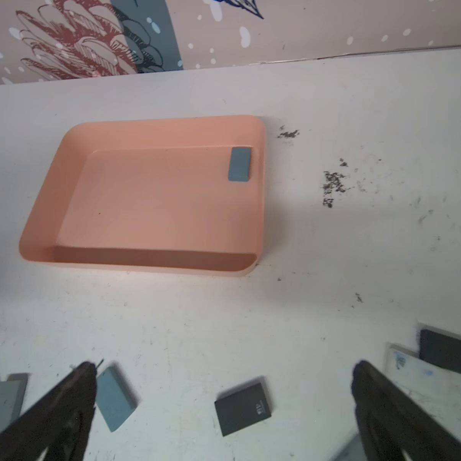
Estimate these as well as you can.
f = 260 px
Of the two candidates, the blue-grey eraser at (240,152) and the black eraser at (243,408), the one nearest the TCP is the black eraser.
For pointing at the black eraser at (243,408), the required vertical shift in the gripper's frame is down.
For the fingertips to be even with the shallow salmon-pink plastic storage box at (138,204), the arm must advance 247 mm.
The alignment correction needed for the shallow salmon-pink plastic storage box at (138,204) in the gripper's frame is 113 mm left and 34 mm down.
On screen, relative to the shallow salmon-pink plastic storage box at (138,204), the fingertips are lower.
